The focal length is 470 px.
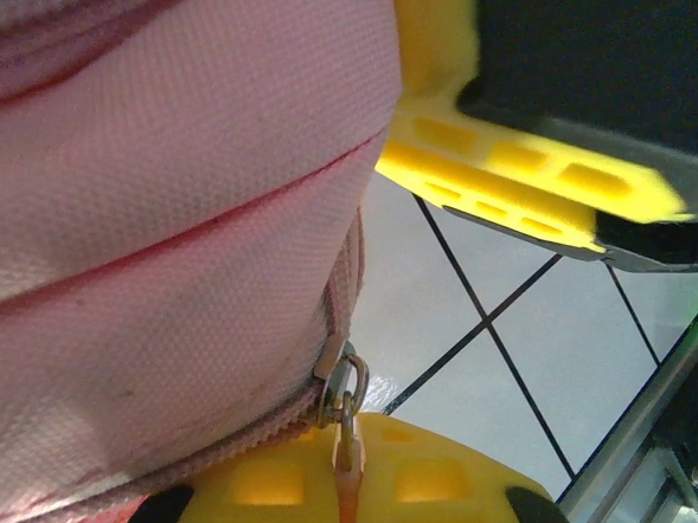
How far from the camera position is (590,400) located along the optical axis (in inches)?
10.26

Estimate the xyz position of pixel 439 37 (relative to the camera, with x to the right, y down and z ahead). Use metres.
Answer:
(0.011, -0.027, 0.057)

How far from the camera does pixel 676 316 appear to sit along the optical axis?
0.308 m

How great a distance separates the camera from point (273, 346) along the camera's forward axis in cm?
6.5

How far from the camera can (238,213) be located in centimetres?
5.5

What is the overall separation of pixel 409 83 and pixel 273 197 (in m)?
0.024

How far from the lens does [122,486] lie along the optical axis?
2.50 inches

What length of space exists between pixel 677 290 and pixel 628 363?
7.3cm

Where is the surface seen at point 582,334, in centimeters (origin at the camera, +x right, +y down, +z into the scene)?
(13.1, 4.1, 26.5)

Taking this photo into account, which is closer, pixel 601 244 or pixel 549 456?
pixel 601 244

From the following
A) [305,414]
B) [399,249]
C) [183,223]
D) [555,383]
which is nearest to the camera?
[183,223]

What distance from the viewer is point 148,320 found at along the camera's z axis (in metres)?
0.052

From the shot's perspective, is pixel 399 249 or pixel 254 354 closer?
pixel 254 354

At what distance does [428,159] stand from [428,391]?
15.1cm

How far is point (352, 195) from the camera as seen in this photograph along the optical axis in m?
0.065

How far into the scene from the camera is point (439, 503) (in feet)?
0.197

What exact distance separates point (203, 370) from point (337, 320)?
24 millimetres

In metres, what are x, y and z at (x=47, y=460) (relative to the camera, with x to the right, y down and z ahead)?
(-0.036, 0.024, 0.055)

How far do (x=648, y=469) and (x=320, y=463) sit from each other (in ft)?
0.938

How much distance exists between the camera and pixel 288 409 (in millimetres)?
71

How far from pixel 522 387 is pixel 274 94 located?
0.226 m

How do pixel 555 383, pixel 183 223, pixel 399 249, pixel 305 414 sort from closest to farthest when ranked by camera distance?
pixel 183 223, pixel 305 414, pixel 399 249, pixel 555 383
